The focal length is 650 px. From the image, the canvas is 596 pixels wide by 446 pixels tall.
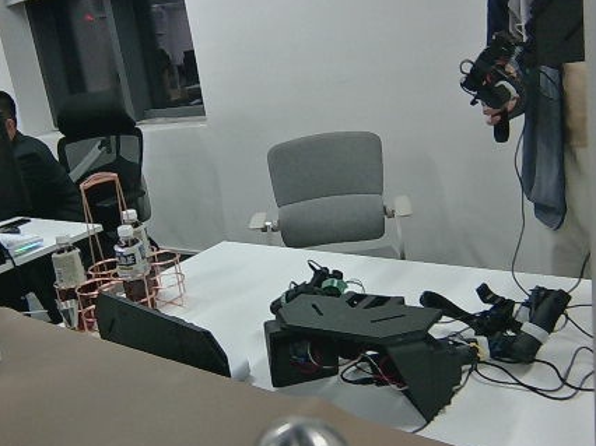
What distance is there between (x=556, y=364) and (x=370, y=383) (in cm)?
28.2

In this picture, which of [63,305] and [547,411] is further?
[63,305]

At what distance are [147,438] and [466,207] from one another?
209.0cm

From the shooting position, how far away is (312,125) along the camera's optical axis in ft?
9.660

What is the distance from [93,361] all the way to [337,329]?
0.395m

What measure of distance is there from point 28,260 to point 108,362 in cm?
111.6

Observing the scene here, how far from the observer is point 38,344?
1105 mm

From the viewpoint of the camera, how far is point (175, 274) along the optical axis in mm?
1594

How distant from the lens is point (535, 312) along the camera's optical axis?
3.374 ft

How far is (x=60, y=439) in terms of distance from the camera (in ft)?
2.696

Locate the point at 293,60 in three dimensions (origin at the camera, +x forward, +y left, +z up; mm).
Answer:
(2893, 23, 729)

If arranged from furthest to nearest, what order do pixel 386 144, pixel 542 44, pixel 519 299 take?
pixel 386 144
pixel 519 299
pixel 542 44

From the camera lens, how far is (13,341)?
113.3 centimetres

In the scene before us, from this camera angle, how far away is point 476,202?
2.646 m

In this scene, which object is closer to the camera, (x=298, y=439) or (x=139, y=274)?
(x=298, y=439)

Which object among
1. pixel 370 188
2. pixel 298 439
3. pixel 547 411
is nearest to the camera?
pixel 298 439

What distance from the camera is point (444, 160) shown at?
2660 mm

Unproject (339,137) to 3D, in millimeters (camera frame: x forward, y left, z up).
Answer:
(2435, -153, 320)

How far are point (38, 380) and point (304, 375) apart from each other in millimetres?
418

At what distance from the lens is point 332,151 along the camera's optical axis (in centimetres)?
244.6

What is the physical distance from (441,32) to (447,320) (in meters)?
1.638

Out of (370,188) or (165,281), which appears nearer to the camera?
(165,281)

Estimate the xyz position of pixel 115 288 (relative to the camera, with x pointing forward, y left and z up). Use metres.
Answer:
(1.350, 0.387, -0.140)
